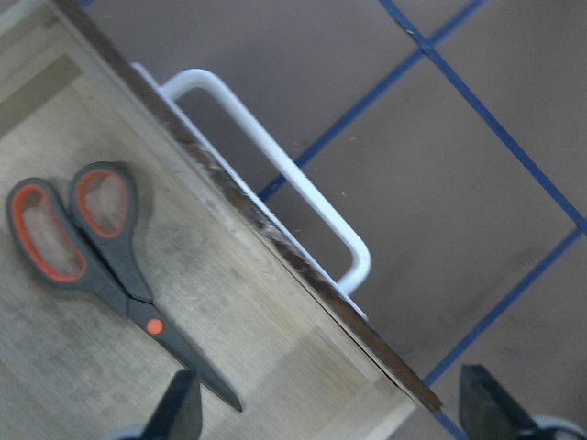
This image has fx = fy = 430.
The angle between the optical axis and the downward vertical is 4 deg.
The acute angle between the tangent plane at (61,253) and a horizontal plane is 9 deg.
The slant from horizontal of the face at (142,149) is 4 deg.
